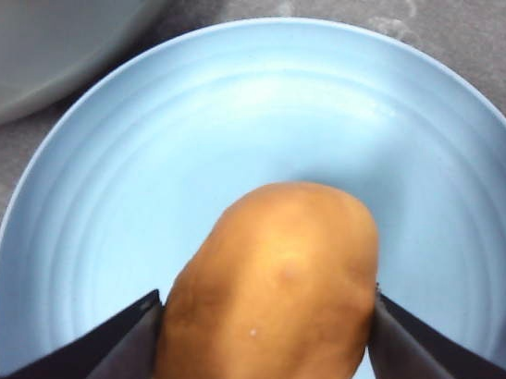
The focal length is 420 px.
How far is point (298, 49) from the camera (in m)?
0.163
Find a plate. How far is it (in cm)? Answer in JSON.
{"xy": [265, 101], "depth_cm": 17.1}
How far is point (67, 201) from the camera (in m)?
0.167
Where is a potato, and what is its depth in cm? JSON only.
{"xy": [271, 295], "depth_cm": 10.1}
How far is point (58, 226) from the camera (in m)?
0.166
